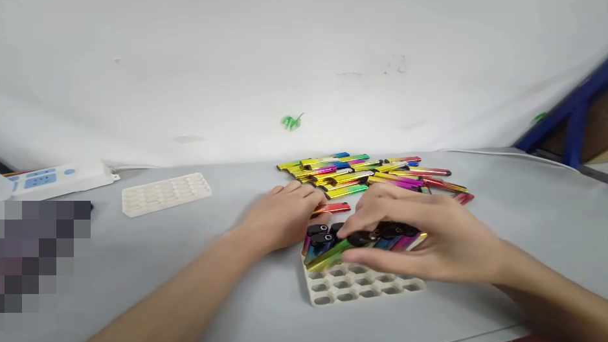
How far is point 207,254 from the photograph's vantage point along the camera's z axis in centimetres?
19.0

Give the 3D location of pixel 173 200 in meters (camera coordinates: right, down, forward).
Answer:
(-0.198, 0.059, 0.300)

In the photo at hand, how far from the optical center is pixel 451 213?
0.130 m

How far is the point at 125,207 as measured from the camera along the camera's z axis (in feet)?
0.912

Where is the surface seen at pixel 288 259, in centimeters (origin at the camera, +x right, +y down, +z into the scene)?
(-1.8, 13.7, 22.8)

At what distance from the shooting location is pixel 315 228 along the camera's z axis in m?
0.186

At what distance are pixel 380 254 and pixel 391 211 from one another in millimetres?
40

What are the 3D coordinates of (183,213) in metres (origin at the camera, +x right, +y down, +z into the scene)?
(-0.173, 0.082, 0.284)

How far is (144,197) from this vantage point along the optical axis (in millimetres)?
301

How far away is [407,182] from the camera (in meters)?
0.365

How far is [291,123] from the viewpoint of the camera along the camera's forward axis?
1.312ft

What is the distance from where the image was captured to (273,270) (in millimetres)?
218

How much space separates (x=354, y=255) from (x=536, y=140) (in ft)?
2.414

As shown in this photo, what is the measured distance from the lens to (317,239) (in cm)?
17.6

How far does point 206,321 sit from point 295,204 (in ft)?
0.503
